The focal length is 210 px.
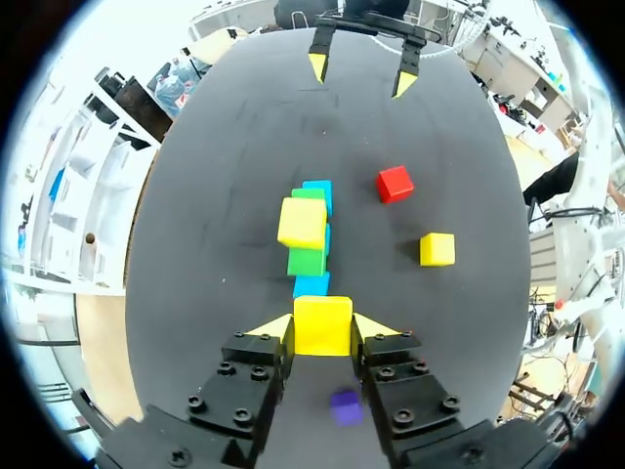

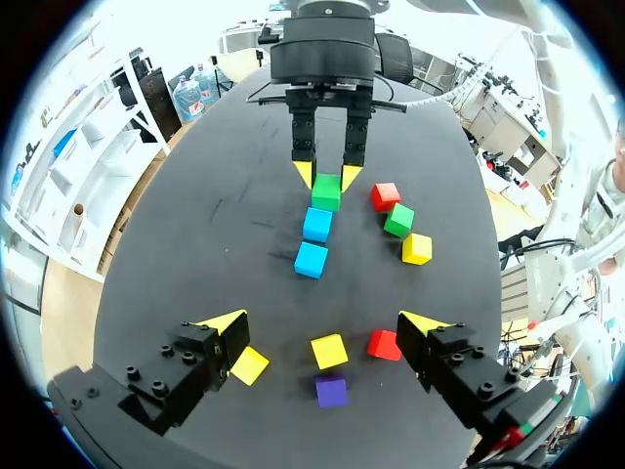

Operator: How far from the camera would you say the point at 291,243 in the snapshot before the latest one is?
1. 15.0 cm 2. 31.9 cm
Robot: 1
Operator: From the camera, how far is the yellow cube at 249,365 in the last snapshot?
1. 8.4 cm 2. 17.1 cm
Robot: 2
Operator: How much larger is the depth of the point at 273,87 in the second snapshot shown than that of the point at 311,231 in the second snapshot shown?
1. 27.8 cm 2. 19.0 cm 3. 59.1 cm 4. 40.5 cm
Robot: 2
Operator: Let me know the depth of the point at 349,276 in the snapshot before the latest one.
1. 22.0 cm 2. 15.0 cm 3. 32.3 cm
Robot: 1
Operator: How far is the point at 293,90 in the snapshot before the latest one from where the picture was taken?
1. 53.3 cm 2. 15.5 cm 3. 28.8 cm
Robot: 3
